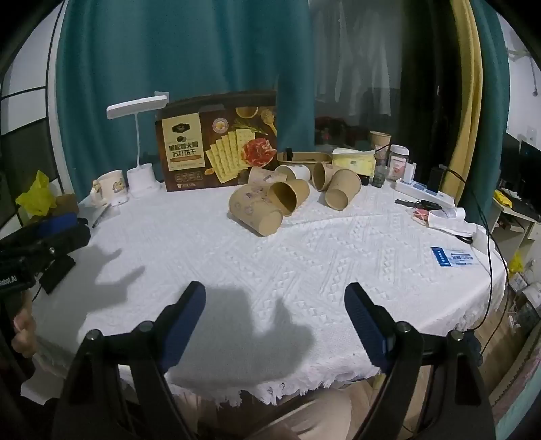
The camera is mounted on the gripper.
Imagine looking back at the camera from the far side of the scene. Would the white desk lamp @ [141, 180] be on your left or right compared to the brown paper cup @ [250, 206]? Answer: Right
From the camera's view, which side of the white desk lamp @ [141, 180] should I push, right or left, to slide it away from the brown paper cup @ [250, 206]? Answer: Right
